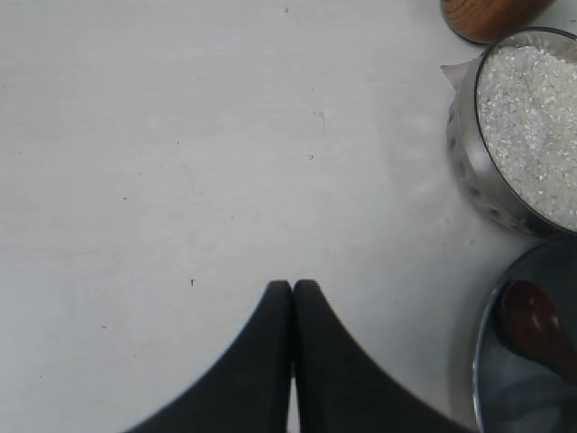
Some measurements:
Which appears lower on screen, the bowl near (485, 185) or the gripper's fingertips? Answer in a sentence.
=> In the 2D image, the gripper's fingertips appear lower than the bowl near (485, 185).
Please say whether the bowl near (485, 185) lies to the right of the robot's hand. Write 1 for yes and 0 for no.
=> 1
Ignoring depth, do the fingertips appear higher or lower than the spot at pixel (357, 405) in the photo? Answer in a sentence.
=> In the photo, the fingertips appear higher than the spot at pixel (357, 405).
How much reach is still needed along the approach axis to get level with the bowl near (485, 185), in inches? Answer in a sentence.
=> The approach depth from the fingertips to the bowl near (485, 185) is about 6.0 inches.
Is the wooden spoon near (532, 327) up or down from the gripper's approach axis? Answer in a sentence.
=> For pointing at the wooden spoon near (532, 327), the required vertical shift in the tool frame is down.
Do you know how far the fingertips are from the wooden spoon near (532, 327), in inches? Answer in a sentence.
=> Measured at the fingertips, my distance to the wooden spoon near (532, 327) is 9.1 inches.
